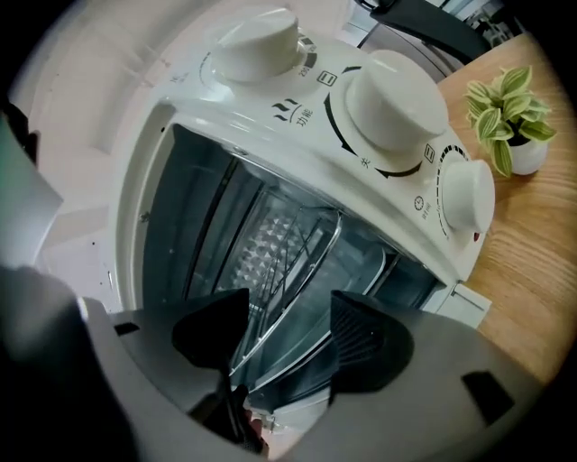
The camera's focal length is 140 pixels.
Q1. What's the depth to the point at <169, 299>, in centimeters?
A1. That's 11.0 cm.

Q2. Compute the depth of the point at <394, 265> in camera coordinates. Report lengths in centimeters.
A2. Close to 11.9 cm.

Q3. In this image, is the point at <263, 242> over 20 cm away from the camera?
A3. Yes.

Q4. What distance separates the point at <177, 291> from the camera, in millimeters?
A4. About 119 mm from the camera.

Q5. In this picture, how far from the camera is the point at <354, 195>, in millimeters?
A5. Somewhere near 47 mm.

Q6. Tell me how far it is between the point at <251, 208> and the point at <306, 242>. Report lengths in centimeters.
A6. I get 14.0 cm.

